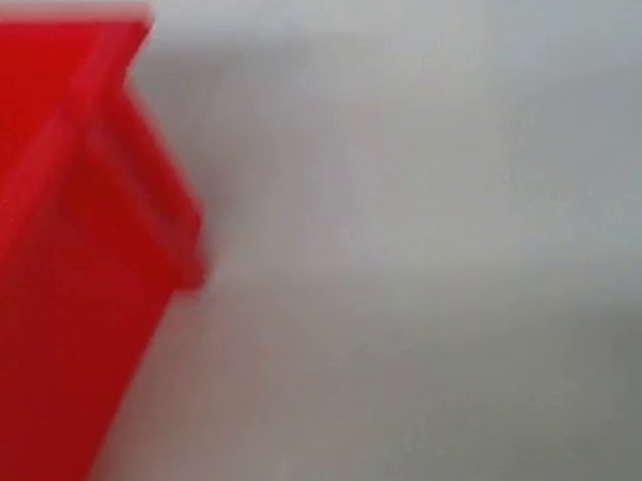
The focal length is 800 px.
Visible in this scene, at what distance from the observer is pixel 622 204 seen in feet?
0.74

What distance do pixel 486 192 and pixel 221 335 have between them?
0.292ft

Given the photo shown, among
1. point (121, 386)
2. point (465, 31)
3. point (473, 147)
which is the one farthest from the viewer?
point (465, 31)

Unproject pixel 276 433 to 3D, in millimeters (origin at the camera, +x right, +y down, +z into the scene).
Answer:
(-11, 50, 212)

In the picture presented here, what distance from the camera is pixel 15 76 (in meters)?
0.22

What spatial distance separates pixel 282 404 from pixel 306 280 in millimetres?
39

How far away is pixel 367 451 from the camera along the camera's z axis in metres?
0.20

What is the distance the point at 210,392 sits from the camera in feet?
0.73

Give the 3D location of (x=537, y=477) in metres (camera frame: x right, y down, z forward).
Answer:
(0.051, 0.056, 0.189)

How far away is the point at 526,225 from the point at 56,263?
0.420ft

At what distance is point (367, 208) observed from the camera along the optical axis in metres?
0.25

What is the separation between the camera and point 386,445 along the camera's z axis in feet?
0.67

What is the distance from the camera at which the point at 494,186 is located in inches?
9.49

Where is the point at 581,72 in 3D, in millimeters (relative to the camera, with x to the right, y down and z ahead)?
(87, -56, 260)

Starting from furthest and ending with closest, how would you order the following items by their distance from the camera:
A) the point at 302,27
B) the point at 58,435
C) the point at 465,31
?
the point at 302,27 > the point at 465,31 > the point at 58,435

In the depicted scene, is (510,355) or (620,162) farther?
(620,162)

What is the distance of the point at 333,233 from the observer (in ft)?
0.81

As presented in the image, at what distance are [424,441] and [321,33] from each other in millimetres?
166

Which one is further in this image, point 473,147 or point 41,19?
point 473,147

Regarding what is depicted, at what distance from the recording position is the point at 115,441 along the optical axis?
22.2 centimetres

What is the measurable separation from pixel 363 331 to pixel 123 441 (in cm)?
7.1

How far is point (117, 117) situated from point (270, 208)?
0.248 ft

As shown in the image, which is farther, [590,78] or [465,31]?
[465,31]
